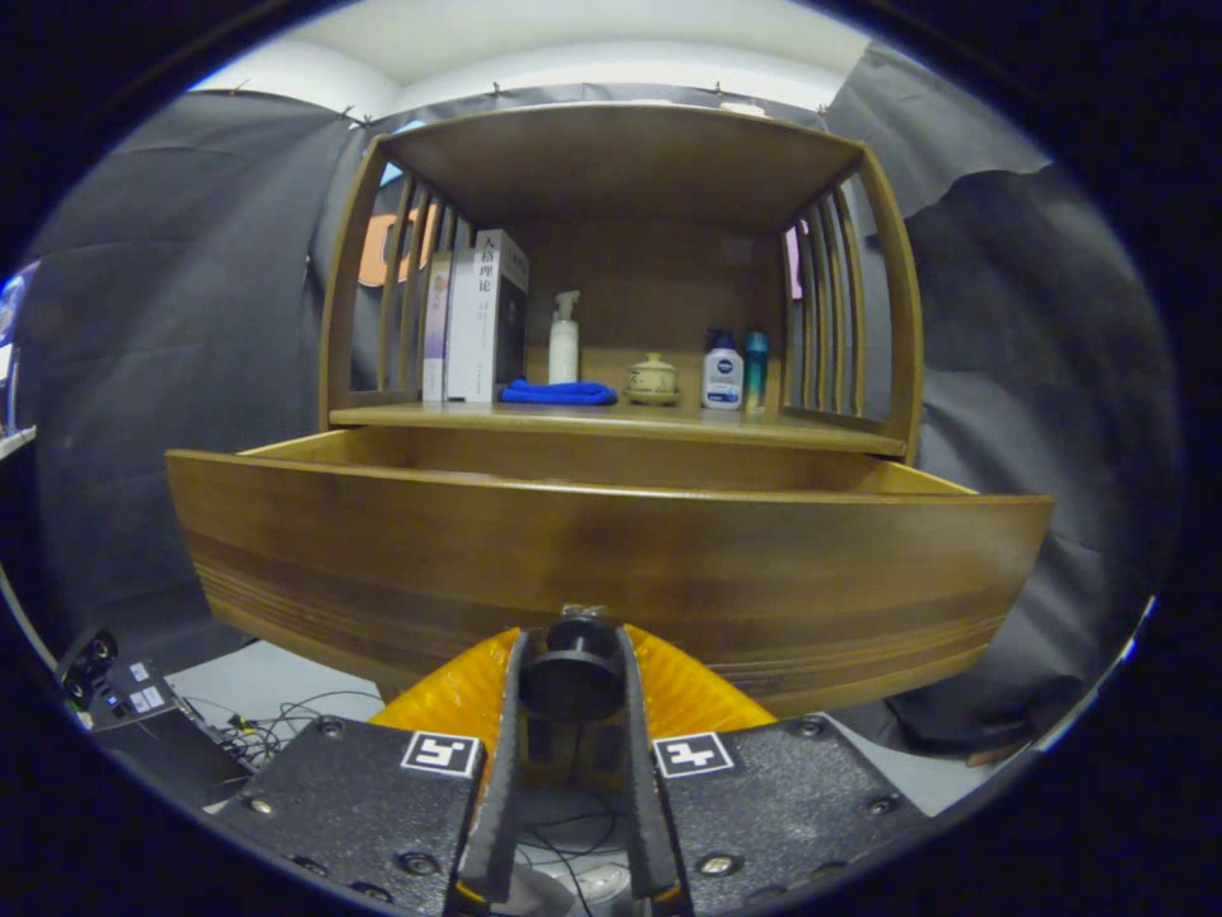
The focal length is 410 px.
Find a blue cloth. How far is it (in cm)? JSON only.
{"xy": [573, 392], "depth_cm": 51.6}
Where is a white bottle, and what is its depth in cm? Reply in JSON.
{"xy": [561, 335], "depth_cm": 59.1}
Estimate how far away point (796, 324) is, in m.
0.53
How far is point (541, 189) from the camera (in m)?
0.47
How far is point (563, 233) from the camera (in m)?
0.59
